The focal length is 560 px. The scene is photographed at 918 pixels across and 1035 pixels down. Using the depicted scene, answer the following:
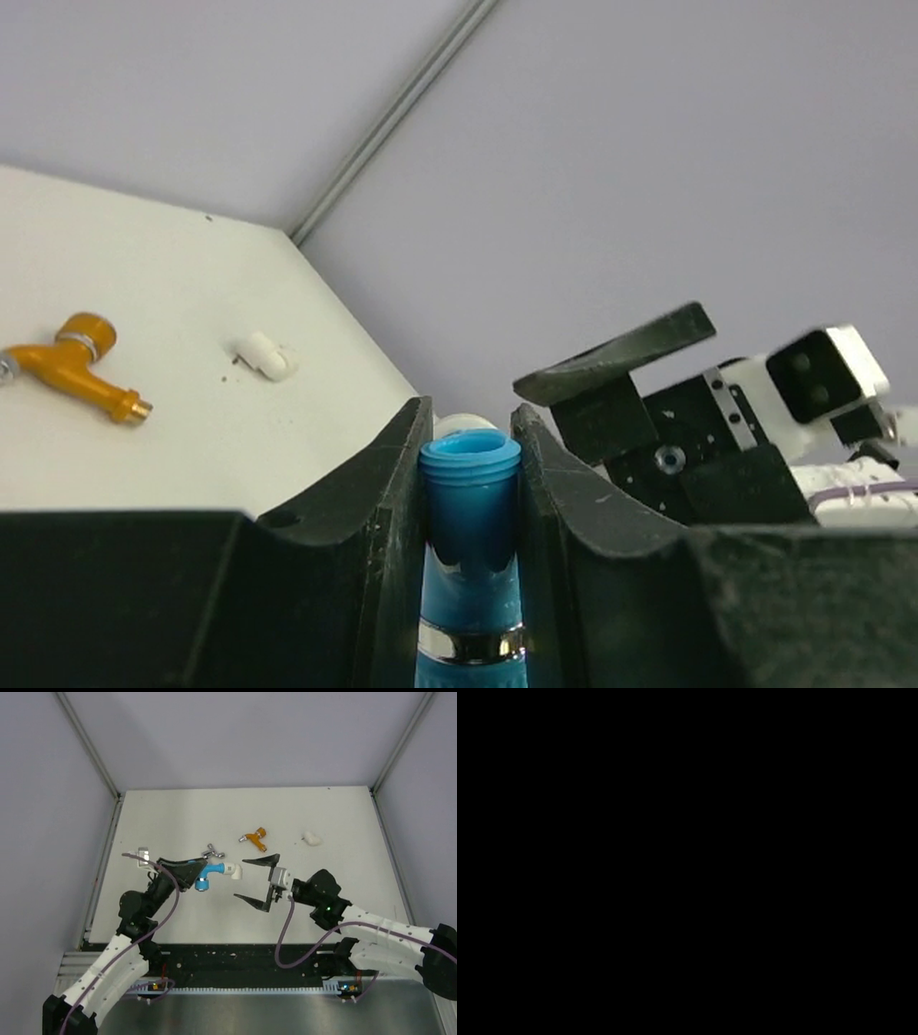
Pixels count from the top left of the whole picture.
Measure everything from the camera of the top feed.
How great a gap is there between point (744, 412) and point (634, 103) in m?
0.66

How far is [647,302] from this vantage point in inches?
32.35

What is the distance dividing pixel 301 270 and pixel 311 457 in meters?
0.42

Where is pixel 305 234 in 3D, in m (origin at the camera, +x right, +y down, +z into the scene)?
(-0.295, -0.202, 1.020)

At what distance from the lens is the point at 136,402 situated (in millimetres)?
445

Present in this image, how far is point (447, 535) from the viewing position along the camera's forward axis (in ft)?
0.35

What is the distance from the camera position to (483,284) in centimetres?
91.3

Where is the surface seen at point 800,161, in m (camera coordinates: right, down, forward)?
(0.449, -0.246, 0.744)

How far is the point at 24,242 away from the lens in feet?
1.68

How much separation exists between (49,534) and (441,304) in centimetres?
91.1

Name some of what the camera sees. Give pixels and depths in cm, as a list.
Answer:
- orange faucet (72, 365): 42.4 cm

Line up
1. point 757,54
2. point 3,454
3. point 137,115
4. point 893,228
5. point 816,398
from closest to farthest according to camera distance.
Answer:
point 816,398 → point 3,454 → point 137,115 → point 893,228 → point 757,54

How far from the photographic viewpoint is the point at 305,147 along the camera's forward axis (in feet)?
2.88

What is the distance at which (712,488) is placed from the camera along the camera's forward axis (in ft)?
0.92

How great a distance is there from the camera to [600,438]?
0.30m

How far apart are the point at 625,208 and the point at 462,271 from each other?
0.899 ft

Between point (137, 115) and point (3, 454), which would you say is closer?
point (3, 454)

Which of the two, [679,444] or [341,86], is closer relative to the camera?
[679,444]
